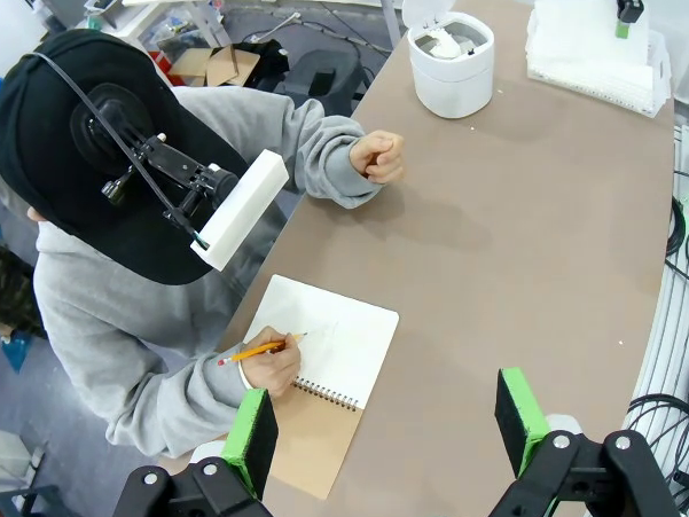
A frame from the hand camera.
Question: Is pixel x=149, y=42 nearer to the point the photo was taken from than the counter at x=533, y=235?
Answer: no

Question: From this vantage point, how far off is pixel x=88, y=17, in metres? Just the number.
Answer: 1.488

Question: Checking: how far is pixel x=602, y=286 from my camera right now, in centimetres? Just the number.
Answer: 51.5

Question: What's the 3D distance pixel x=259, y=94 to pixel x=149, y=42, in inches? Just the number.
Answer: 97.0

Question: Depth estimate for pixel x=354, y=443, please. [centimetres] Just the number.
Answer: 51.7

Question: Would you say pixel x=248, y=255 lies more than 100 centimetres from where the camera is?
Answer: no

